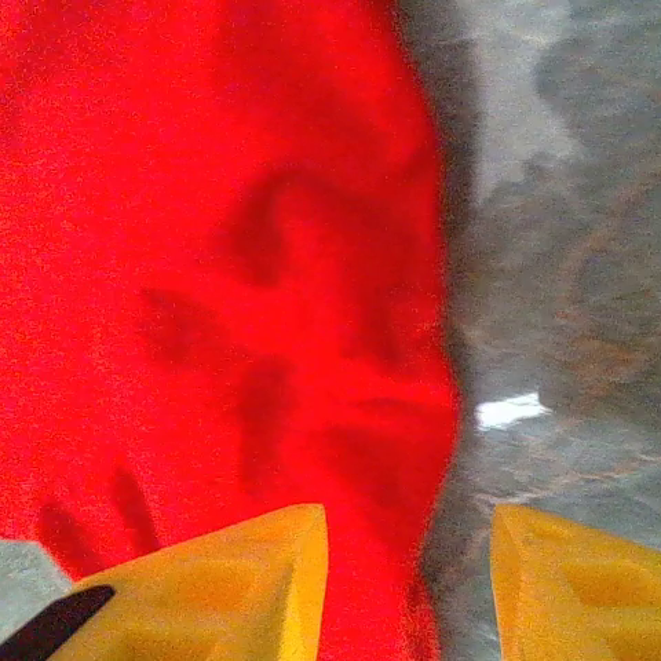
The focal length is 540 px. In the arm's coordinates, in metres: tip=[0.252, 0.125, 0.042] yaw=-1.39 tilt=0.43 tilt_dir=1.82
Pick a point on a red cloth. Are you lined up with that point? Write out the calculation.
Red cloth: at (201, 240)
Spot straight below the gripper: (457, 443)
Error right in the picture ≈ -0.055 m
Error up in the picture ≈ 0.039 m
Picture right, in the arm's axes = (cos(yaw), sin(yaw)) = (cos(-1.39), sin(-1.39)) = (0.180, -0.984)
Picture up, in the arm's axes = (-sin(yaw), cos(yaw)) = (0.984, 0.180)
Move = error right · picture right + error up · picture up = -0.055 · (0.180, -0.984) + 0.039 · (0.984, 0.180) = (0.028, 0.061) m
New position = tip + move = (0.252, 0.125) + (0.028, 0.061) = (0.280, 0.186) m
Length of the move = √(0.028² + 0.061²) = 0.067 m
Lined up (within 0.02 m)? 0.067 ≥ 0.02, so no
